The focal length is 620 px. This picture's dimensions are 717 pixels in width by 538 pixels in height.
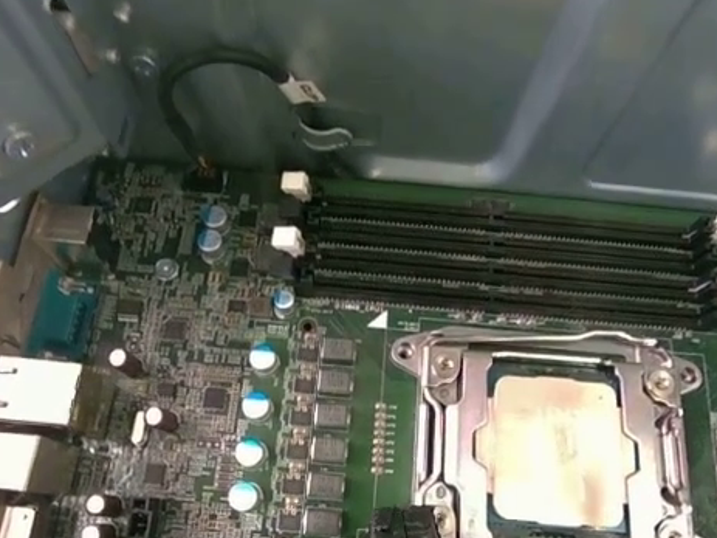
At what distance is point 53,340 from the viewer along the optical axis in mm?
187

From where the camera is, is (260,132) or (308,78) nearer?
(308,78)

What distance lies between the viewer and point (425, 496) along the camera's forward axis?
0.178 m

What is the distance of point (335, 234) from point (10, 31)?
11.1 cm

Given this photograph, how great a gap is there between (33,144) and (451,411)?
0.440ft

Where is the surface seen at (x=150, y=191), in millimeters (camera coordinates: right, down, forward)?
(-73, -27, 218)

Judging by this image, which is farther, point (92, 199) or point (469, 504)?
point (92, 199)

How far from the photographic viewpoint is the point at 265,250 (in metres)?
0.198

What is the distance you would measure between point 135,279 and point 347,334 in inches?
2.86

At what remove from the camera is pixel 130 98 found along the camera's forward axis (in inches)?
6.98

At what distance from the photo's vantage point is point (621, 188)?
0.714 ft

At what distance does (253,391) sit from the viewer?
0.183 m

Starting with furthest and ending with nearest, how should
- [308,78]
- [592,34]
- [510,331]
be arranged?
[510,331] > [308,78] > [592,34]

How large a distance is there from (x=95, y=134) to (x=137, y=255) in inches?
2.10

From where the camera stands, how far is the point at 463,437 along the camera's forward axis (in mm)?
182

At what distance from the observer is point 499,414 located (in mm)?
185

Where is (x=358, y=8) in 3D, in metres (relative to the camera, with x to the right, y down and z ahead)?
(0.000, -0.065, 0.156)
